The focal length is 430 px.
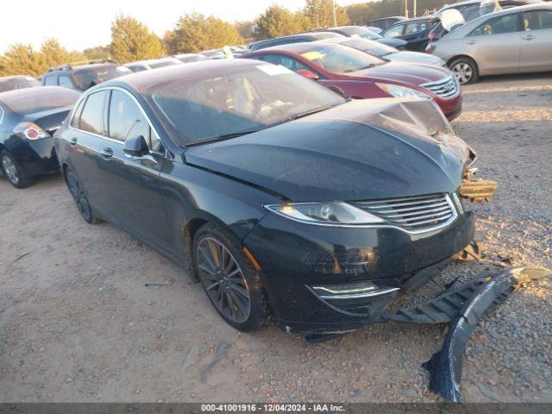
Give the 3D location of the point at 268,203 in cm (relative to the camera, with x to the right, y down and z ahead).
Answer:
(-4, -2, 236)

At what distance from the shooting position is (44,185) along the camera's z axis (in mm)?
7215

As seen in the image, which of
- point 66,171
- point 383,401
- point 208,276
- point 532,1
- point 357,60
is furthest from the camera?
point 532,1

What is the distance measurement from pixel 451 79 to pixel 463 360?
4.88 metres

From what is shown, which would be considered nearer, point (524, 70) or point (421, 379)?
point (421, 379)

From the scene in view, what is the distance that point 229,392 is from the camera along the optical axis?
244cm

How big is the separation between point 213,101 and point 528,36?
8198 millimetres

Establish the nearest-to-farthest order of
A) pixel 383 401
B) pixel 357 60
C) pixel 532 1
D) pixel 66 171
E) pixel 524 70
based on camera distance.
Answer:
pixel 383 401, pixel 66 171, pixel 357 60, pixel 524 70, pixel 532 1

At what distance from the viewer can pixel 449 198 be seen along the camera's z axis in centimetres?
246

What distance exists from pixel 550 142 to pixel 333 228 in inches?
173

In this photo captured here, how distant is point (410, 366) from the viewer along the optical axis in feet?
7.86

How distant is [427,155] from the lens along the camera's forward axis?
8.52 feet

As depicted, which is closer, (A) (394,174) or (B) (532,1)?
(A) (394,174)

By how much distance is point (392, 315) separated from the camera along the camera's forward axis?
2.44 meters

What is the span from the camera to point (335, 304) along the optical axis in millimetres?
2330

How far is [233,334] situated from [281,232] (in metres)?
1.00

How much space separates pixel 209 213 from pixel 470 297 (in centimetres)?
162

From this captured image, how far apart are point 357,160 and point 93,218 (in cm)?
360

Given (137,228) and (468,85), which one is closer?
(137,228)

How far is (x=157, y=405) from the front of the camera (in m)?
2.44

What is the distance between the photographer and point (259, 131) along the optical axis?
3.10m

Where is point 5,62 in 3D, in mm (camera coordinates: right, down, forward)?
(-18700, -9991, 29969)

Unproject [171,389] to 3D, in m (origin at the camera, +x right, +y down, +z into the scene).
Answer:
(-0.61, 1.07, 2.54)
